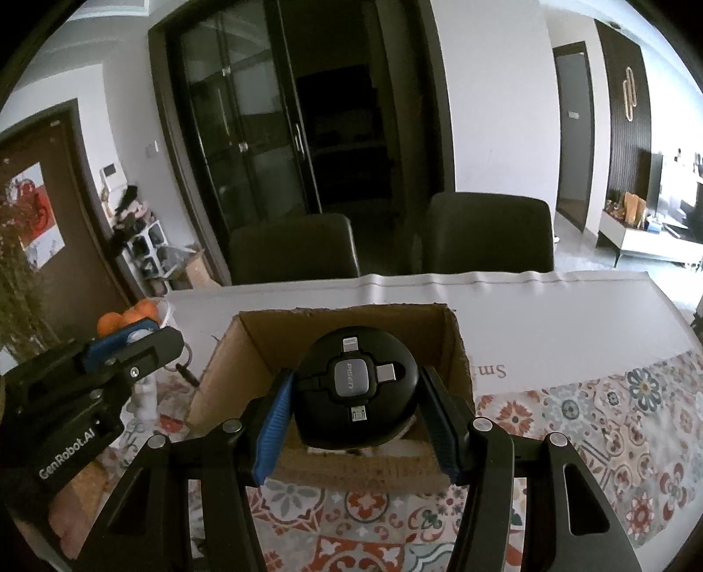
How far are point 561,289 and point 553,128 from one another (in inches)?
41.98

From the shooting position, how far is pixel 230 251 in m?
0.683

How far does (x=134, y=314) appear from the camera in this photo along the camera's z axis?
42.7cm

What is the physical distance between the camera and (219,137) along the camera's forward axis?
121.2cm

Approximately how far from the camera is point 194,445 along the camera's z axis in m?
0.067

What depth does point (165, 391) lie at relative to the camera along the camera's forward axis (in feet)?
1.054

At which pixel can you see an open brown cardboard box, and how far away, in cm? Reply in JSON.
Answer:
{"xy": [456, 352], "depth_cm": 21.5}

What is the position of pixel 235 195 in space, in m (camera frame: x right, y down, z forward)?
(-0.732, -0.656, 1.449)

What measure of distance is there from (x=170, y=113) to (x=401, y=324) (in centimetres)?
177.8

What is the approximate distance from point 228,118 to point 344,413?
5.448ft

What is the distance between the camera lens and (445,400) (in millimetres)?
88

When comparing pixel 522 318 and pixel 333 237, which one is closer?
pixel 522 318

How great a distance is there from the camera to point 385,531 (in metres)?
0.206

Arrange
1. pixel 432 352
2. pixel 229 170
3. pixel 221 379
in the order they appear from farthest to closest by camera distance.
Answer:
pixel 229 170 > pixel 432 352 > pixel 221 379

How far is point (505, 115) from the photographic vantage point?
2.893ft

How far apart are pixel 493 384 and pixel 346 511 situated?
0.816 ft

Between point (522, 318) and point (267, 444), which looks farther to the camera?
point (522, 318)

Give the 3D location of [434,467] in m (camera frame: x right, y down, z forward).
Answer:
(0.052, 0.109, 0.151)
